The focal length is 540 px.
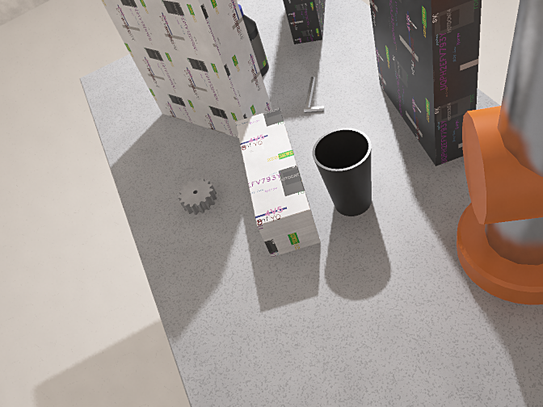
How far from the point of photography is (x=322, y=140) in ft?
2.19

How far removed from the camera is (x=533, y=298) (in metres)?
0.56

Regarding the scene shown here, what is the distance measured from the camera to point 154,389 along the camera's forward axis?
1485 mm

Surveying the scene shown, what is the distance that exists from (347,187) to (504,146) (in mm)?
222

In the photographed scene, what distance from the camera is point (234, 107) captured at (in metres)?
0.80

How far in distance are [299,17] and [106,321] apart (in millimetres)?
1157

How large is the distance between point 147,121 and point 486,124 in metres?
0.63

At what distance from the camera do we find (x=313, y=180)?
0.76 m

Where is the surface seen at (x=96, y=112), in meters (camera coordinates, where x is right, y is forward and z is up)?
(-0.328, 1.004, 0.170)

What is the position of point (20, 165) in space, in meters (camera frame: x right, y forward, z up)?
(-1.075, 2.290, 0.161)

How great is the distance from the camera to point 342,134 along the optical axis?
0.67 metres

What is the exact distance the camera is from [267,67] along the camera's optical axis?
94.5cm

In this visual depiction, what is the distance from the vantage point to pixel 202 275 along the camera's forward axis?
0.71 metres

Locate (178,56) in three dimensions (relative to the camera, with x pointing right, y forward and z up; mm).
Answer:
(-134, 777, 213)

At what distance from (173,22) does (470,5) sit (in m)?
0.38

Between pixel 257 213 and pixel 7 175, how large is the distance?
1.96 meters

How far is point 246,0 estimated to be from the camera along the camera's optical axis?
112.2 centimetres

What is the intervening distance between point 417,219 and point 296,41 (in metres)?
0.45
